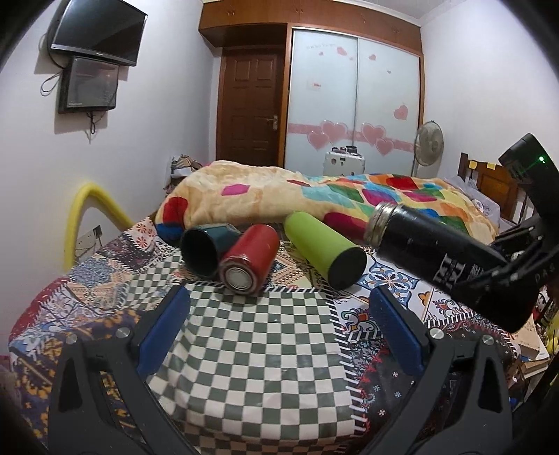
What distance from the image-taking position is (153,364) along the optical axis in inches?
2.43

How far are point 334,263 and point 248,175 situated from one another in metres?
0.664

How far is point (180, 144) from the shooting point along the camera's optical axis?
1.907 m

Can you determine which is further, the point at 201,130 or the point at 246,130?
the point at 246,130

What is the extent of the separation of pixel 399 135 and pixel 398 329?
8.081ft

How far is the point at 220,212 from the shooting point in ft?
2.054

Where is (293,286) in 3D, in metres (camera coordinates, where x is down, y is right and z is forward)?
(0.085, 0.020, 0.289)

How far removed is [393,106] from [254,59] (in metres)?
1.831

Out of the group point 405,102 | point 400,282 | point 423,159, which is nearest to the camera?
point 400,282

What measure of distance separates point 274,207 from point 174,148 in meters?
1.710

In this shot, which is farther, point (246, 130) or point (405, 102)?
point (246, 130)

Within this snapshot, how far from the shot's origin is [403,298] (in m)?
0.258

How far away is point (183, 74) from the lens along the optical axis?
161.4cm

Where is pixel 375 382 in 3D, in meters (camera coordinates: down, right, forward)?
(0.144, 0.088, 0.144)

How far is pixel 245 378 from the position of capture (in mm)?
153

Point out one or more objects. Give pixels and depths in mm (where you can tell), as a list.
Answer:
- teal cup [203,250]: 306 mm
- colourful blanket [349,196]
- patterned bedspread [115,259]: 411 mm
- green-checked cloth [259,350]: 185 mm

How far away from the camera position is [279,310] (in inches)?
9.51

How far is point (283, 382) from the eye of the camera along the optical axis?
0.151 meters
